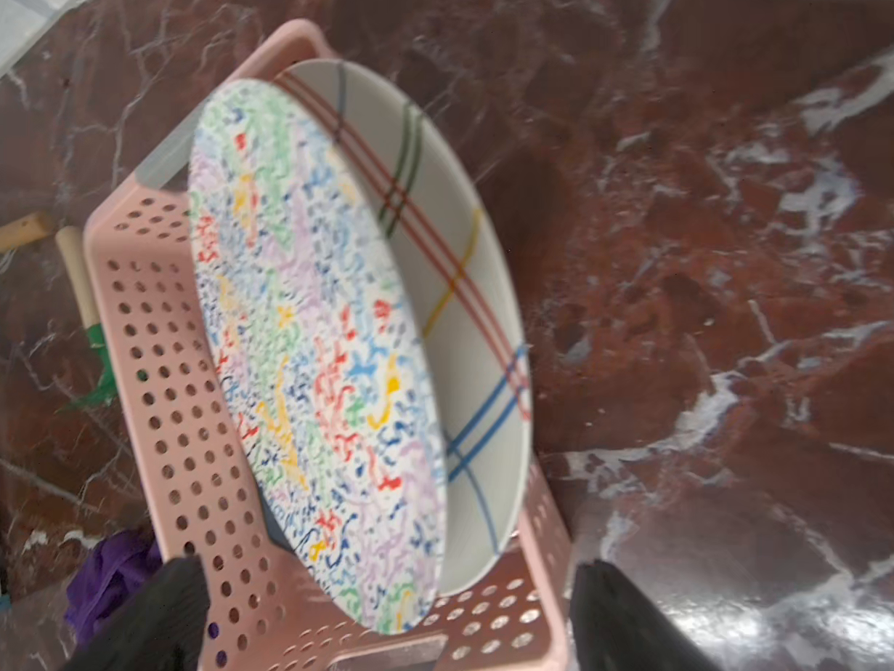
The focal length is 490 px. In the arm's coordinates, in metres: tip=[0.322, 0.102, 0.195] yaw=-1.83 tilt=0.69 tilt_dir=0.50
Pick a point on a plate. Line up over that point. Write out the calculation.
Plate: pixel (302, 294)
Spot straight below the gripper: (526, 464)
Error right in the image ~ -0.106 m
Error up in the image ~ 0.055 m
Image right, in the arm's axes = (cos(yaw), sin(yaw)) = (cos(-1.83), sin(-1.83)) = (-0.256, -0.967)
Image up, in the arm's axes = (-sin(yaw), cos(yaw)) = (0.967, -0.256)
Move = error right * image right + error up * image up = -0.106 * (-0.256, -0.967) + 0.055 * (0.967, -0.256) = (0.080, 0.088) m
Target = tip + move = (0.322, 0.102) + (0.080, 0.088) = (0.402, 0.190) m
Distance to move = sqrt(0.080**2 + 0.088**2) = 0.119 m
Lined up before the move (within 0.02 m)? 0.119 >= 0.02, so no
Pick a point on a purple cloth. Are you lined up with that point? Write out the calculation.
Purple cloth: pixel (123, 561)
Spot straight below the gripper: (526, 464)
Error right in the image ~ -0.336 m
Error up in the image ~ -0.140 m
Image right, in the arm's axes = (cos(yaw), sin(yaw)) = (cos(-1.83), sin(-1.83)) = (-0.256, -0.967)
Image up, in the arm's axes = (-sin(yaw), cos(yaw)) = (0.967, -0.256)
Move = error right * image right + error up * image up = -0.336 * (-0.256, -0.967) + (-0.140) * (0.967, -0.256) = (-0.049, 0.361) m
Target = tip + move = (0.322, 0.102) + (-0.049, 0.361) = (0.273, 0.463) m
Distance to move = sqrt((-0.049)**2 + 0.361**2) = 0.364 m
Lined up (within 0.02 m)? 0.364 >= 0.02, so no
